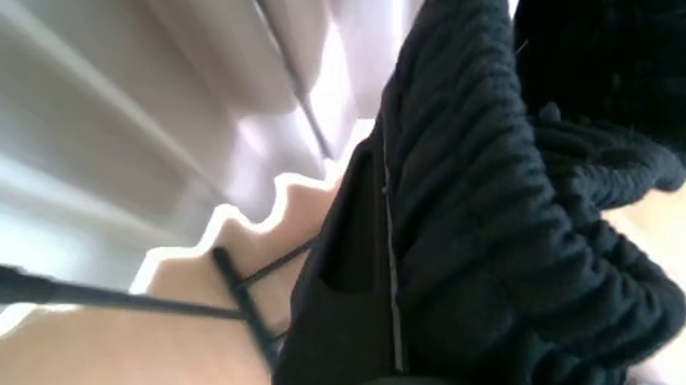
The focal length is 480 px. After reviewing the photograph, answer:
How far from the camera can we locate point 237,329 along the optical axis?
1.289m

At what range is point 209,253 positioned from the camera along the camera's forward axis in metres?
1.363

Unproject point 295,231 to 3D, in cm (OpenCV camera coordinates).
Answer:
(-12.9, 10.8, 135.0)

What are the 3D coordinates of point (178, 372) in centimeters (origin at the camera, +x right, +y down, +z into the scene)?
(-41.4, 45.9, 127.1)

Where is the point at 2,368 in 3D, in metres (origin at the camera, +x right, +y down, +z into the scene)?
(-0.882, 0.456, 1.328)

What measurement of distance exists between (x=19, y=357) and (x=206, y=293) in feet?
1.669

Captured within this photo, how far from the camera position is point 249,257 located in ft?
4.391

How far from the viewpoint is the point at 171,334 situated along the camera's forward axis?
1305 mm

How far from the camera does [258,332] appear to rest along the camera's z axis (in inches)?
50.29

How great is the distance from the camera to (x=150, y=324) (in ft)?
4.293

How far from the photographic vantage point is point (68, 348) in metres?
1.324

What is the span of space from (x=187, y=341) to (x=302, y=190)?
0.496 m

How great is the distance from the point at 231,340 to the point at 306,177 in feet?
1.543

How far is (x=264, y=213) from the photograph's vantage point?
1.374m

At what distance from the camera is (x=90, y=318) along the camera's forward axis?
4.358 feet
